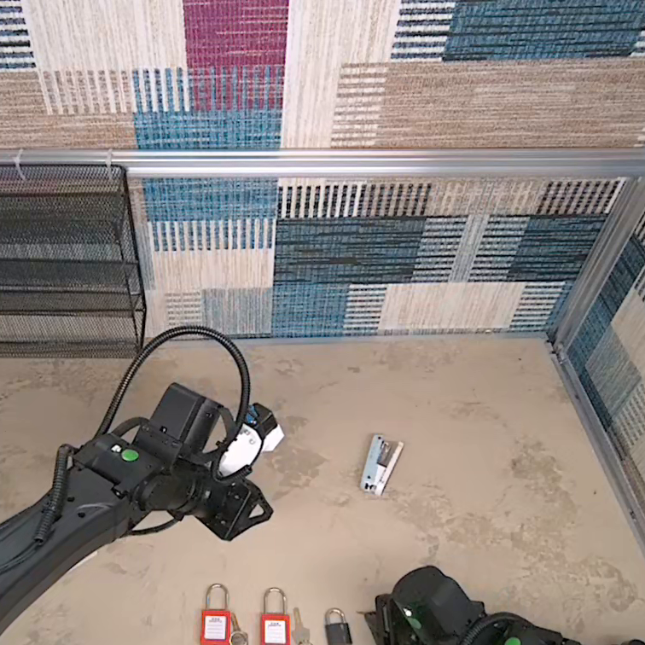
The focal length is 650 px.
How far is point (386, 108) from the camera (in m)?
0.94
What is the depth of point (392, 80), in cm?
90.8
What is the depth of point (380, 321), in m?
1.26
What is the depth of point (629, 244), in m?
1.08
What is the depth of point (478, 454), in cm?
106.4
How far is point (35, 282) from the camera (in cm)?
117.3
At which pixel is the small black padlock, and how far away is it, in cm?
(339, 633), 88.2 cm
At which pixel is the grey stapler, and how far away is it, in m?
(384, 454), 1.047 m
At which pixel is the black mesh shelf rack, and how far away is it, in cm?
(17, 261), 113.2 cm
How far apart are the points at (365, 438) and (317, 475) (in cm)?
10.5
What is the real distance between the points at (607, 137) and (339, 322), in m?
0.52
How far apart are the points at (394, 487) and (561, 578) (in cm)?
26.5
